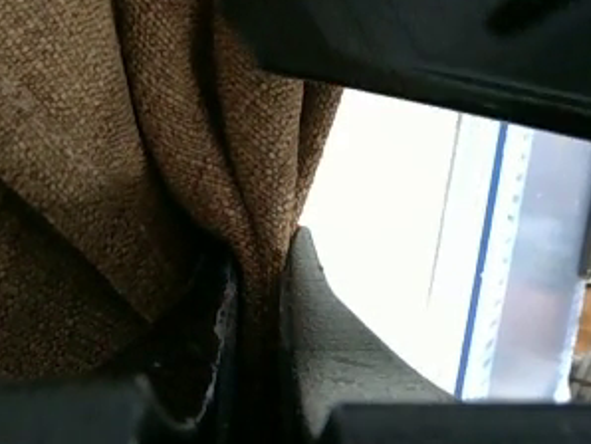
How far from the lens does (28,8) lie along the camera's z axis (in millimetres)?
88

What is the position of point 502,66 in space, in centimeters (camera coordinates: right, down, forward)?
(2.4, -1.8, 8.9)

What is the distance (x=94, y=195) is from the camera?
0.104 meters

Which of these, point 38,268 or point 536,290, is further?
point 536,290

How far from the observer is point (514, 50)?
88 mm

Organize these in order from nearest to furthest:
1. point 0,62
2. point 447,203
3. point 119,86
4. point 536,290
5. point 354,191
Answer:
point 0,62 < point 119,86 < point 354,191 < point 447,203 < point 536,290

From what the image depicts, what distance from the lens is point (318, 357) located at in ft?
0.296

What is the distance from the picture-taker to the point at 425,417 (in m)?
0.036

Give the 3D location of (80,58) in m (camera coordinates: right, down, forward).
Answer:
(-0.028, -0.021, 0.098)

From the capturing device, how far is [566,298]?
67.5 centimetres

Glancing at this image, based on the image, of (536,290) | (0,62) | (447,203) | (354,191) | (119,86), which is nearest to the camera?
(0,62)

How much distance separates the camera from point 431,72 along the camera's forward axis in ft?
0.301

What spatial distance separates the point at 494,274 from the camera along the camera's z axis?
392mm

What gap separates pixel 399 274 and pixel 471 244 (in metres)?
0.092

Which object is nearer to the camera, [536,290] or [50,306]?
[50,306]

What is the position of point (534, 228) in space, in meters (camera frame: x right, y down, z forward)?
(0.142, 0.003, 0.471)

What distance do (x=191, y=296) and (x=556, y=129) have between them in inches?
2.16

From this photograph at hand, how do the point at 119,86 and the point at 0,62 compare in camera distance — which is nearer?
the point at 0,62

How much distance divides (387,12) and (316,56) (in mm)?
11

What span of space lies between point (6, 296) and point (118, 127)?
2.7cm

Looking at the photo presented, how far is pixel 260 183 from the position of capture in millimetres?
116

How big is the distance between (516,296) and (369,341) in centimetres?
38.7

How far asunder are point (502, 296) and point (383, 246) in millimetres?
197
